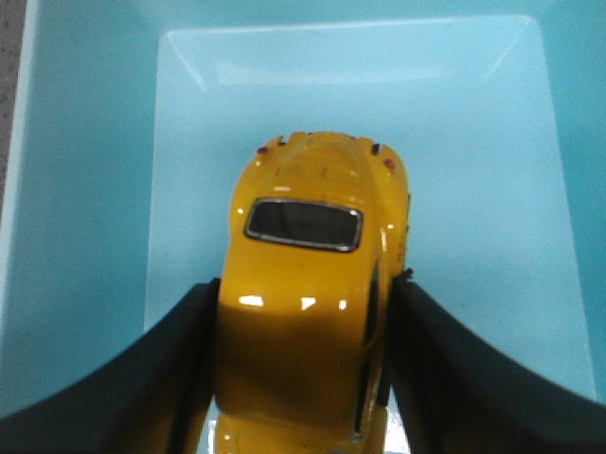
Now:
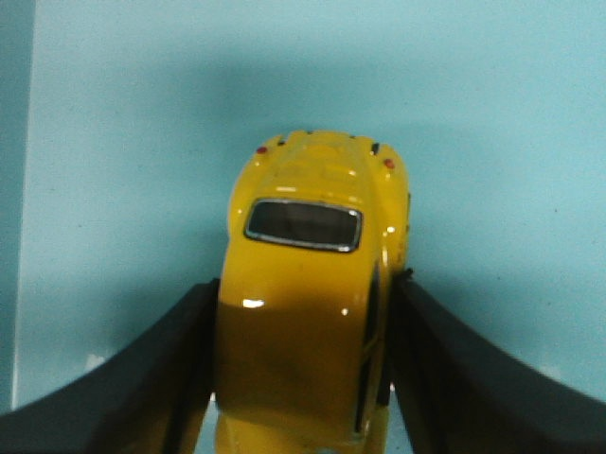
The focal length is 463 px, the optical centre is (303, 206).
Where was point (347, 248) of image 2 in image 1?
moved
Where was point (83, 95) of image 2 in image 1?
[174, 191]
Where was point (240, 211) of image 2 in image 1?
moved
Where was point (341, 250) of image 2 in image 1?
moved
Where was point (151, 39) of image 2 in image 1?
[216, 153]
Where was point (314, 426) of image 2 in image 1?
moved
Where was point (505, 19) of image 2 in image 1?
[448, 127]
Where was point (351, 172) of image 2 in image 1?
moved
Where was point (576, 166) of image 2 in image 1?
[503, 224]
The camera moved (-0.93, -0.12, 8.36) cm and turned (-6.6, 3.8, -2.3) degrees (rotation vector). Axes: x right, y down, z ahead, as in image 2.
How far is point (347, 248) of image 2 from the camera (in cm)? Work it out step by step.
Match in image 1: it moved, so can't triangulate
Depth ≈ 10.6 cm
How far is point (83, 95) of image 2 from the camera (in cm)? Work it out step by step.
Match in image 1: (174, 191)
Lens distortion: small
Corrected for the turn = (174, 191) rotated by (6.6, -3.8, 2.3) degrees = (140, 130)
Parallax in x = 140 − 83 = 57 px
Pixels from centre = 140 − 303 = -163 px
Depth = (focal length × move right − pixels from centre × move ahead) ÷ parallax = (463 × (-0.93) − (-163) × 8.36) ÷ 57 = (-430.59 − (-1362.68)) ÷ 57 = 932.09 ÷ 57 = 16.4 cm
